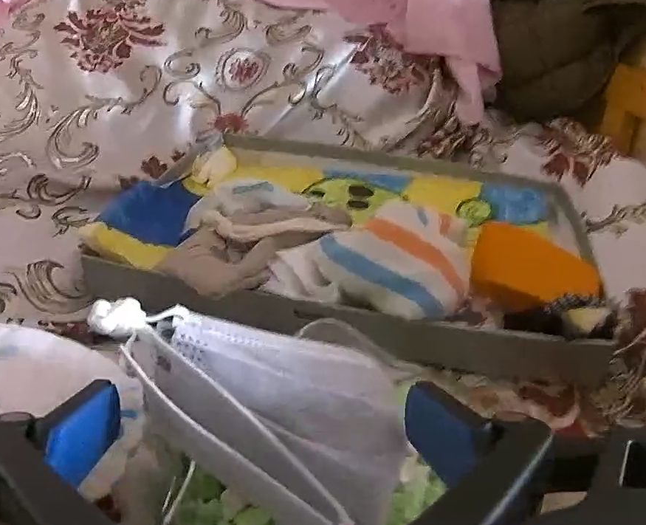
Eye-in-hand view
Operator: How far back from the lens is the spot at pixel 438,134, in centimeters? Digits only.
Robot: 63.2
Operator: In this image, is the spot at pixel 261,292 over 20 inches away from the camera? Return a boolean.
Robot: False
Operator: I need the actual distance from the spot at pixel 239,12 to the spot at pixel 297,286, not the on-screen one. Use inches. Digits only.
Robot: 19.8
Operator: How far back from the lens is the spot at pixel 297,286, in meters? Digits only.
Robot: 0.323
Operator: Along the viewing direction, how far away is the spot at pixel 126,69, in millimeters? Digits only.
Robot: 585
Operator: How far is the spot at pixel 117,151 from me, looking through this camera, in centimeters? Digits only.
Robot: 51.7
